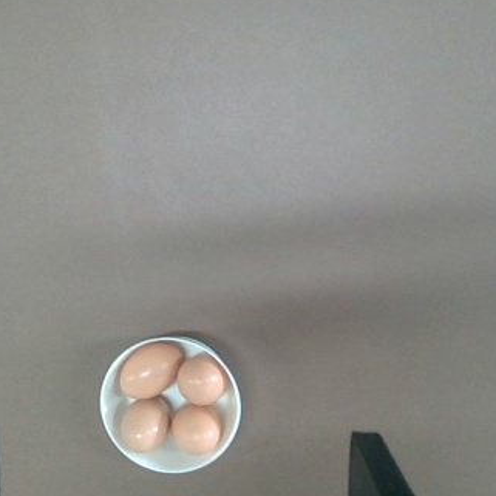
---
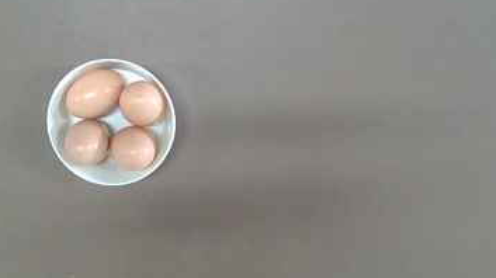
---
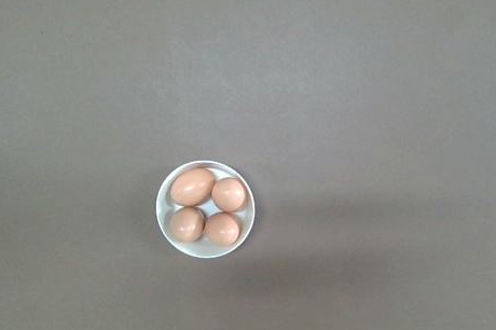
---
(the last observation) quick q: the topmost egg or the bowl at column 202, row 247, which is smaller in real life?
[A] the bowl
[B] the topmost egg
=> B
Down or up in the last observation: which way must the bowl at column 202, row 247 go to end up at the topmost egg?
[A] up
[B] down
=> A
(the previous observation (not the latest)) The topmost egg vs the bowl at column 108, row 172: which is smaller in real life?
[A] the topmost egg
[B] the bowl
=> A
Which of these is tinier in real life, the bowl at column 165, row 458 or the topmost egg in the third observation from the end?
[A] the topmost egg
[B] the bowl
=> A
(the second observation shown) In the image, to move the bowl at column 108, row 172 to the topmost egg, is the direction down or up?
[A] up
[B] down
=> A
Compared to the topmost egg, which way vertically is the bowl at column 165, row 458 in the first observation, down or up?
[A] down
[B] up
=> A
